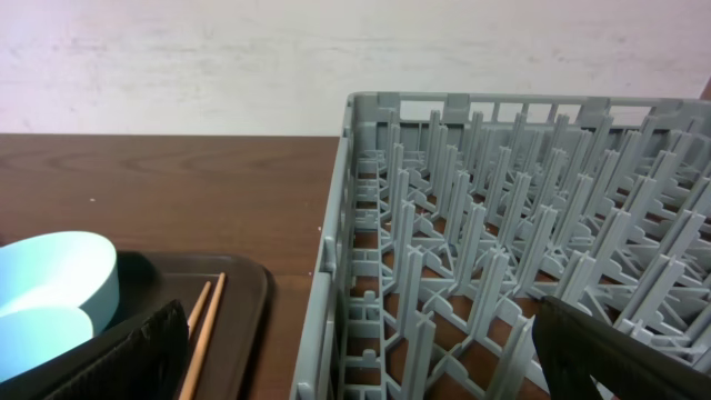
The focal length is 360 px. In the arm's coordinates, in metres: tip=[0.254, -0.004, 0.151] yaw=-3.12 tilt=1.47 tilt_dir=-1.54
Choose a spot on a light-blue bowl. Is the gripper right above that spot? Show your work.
Light-blue bowl: at (42, 331)
Going straight down, the gripper lands: below the image
Gap right in the image ≈ -0.170 m
Gap up in the image ≈ 0.064 m
Image right, in the arm's axes = (cos(yaw), sin(yaw)) = (cos(-3.12), sin(-3.12)) = (-1.000, -0.022)
Image up, in the arm's axes = (-sin(yaw), cos(yaw)) = (0.022, -1.000)
Move = gap right × image right + gap up × image up = -0.170 × (-1.000, -0.022) + 0.064 × (0.022, -1.000) = (0.171, -0.060) m
New position = tip + move = (0.254, -0.004) + (0.171, -0.060) = (0.425, -0.064) m
Length of the move = √(0.171² + (-0.060)²) = 0.181 m
Lined up (within 0.02 m)? 0.181 ≥ 0.02, so no
